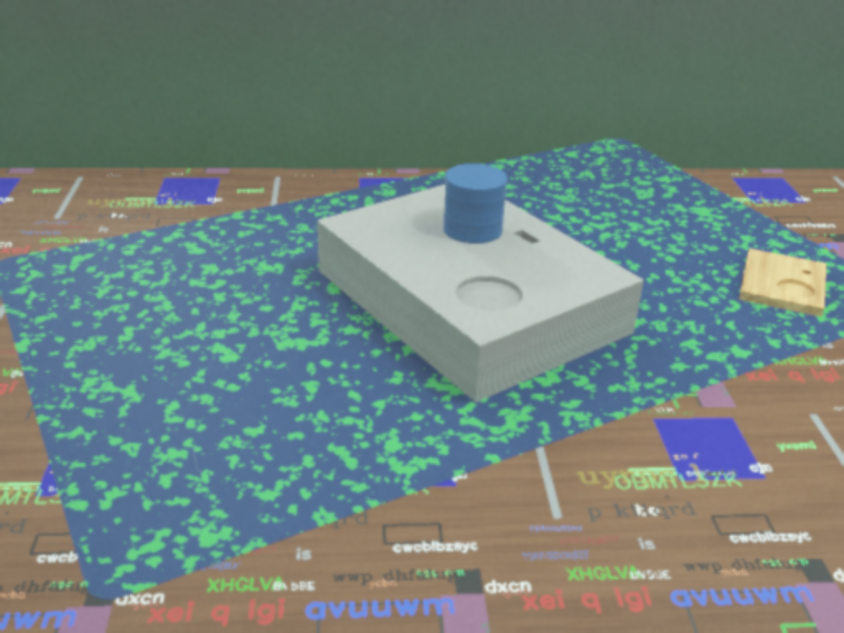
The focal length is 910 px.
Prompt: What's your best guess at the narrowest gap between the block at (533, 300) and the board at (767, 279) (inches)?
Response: 4.4 in.

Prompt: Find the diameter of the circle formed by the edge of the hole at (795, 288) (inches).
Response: 1.2 in.

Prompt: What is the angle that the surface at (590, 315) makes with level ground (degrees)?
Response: 90°.

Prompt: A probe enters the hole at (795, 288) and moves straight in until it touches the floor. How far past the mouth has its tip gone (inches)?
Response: 0.2 in.

